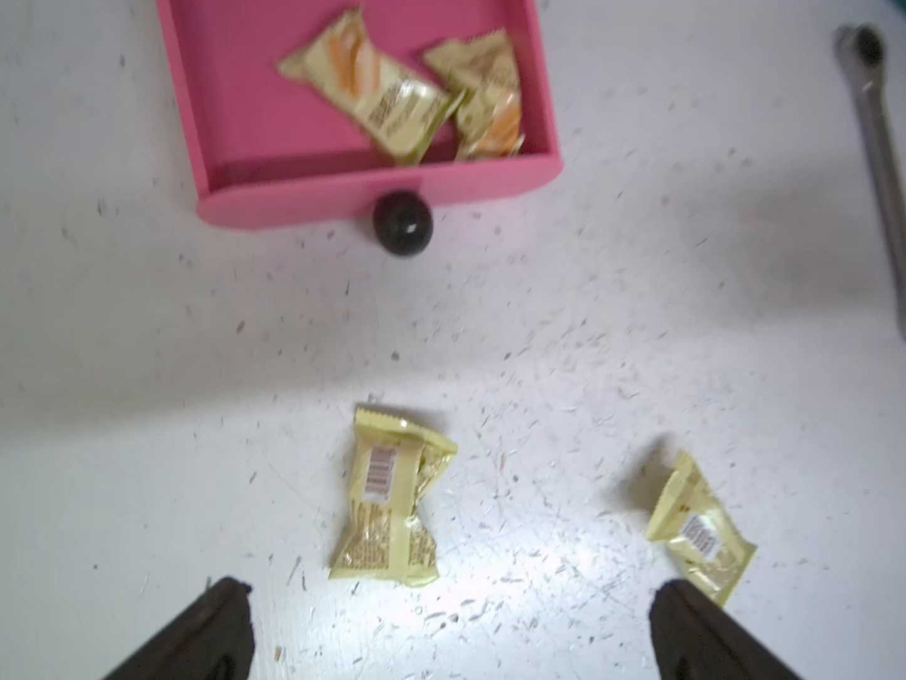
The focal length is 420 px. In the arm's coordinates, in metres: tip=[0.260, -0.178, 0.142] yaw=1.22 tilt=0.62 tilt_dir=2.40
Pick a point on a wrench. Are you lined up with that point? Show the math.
Wrench: pixel (891, 183)
Spot straight below the gripper: (395, 501)
Offset right in the image ≈ 0.375 m
Offset up in the image ≈ 0.198 m
Image right, in the arm's axes = (cos(yaw), sin(yaw)) = (cos(1.22), sin(1.22)) = (0.344, 0.939)
Image up, in the arm's axes = (-sin(yaw), cos(yaw)) = (-0.939, 0.344)
Move = offset right × image right + offset up × image up = 0.375 × (0.344, 0.939) + 0.198 × (-0.939, 0.344) = (-0.057, 0.420) m
Target = tip + move = (0.260, -0.178) + (-0.057, 0.420) = (0.203, 0.242) m
Distance to move = √((-0.057)² + 0.420²) = 0.424 m
Lined up (within 0.02 m)? 0.424 ≥ 0.02, so no
